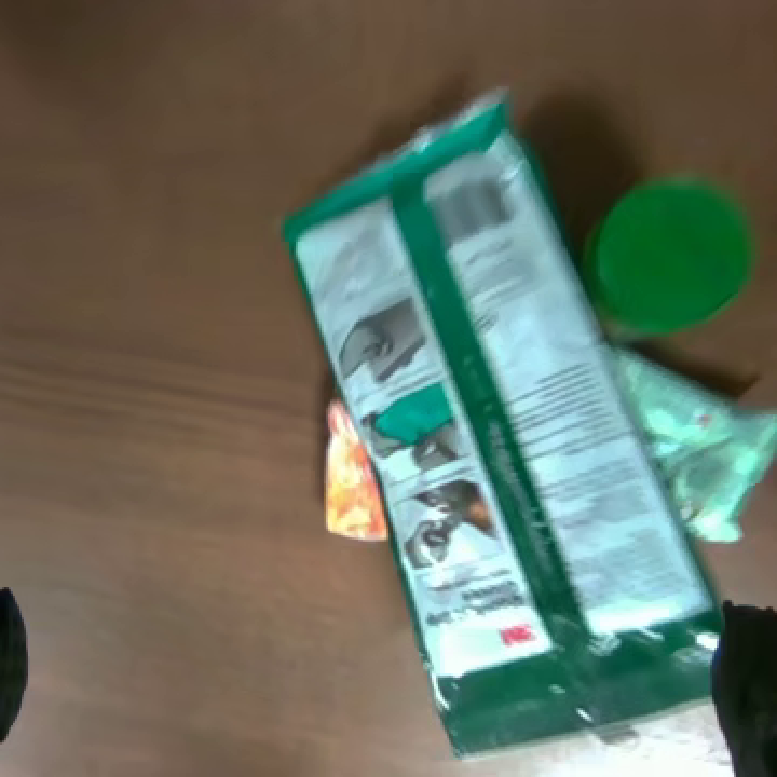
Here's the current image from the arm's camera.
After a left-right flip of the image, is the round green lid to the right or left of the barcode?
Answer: Left
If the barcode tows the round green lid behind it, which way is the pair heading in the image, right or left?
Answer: Left
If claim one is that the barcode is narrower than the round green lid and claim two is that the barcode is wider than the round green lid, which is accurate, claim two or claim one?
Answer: Claim one
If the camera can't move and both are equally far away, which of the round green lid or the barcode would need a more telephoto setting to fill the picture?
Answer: The barcode
